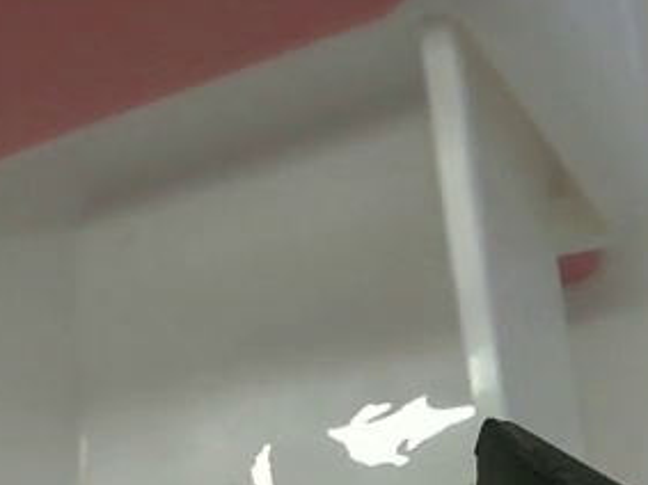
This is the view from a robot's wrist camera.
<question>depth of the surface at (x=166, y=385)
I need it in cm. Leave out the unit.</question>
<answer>45.8</answer>
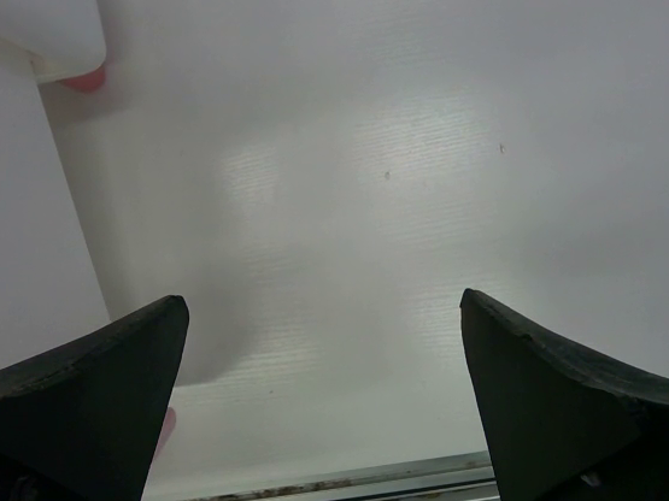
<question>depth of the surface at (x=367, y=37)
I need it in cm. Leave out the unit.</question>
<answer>36.1</answer>
